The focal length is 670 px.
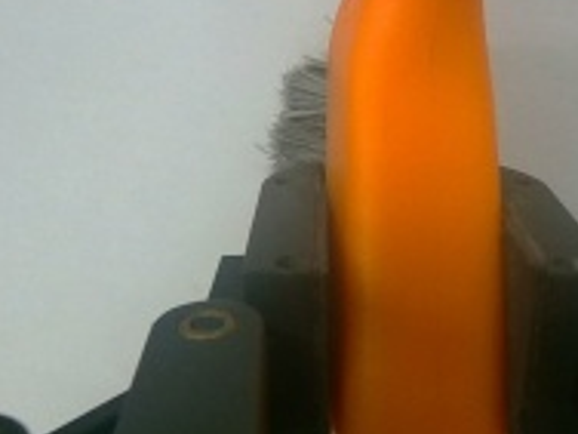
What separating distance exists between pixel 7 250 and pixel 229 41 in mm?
85

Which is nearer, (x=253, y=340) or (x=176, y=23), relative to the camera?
(x=253, y=340)

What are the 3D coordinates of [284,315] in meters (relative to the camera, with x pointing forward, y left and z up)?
(0.076, 0.000, -0.011)

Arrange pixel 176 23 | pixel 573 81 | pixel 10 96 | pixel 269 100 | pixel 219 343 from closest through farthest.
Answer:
pixel 219 343 → pixel 573 81 → pixel 269 100 → pixel 176 23 → pixel 10 96

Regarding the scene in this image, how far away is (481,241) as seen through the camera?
3.23 inches

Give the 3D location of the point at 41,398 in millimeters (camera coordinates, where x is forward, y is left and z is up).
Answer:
(173, 62, -46)

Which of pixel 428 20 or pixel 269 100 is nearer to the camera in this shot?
pixel 428 20

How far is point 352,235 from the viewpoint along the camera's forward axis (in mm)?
83

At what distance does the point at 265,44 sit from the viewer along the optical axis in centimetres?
16.7

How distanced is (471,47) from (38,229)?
0.466ft

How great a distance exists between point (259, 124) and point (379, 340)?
91 millimetres

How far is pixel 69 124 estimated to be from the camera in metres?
0.193

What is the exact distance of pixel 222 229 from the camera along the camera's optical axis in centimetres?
16.0

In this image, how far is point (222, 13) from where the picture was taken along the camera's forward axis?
0.580 ft

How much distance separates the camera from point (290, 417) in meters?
0.079

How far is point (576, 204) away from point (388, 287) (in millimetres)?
61

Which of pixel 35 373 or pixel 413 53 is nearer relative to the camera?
pixel 413 53

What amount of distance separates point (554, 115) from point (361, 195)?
67 mm

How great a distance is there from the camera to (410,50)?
7.9 centimetres

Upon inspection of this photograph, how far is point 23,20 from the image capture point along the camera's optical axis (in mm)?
214

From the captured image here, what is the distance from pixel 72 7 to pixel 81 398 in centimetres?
11.3

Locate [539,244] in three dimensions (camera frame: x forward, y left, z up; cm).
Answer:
(7.7, -3.0, -0.3)

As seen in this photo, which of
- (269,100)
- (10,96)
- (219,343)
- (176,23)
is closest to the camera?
(219,343)
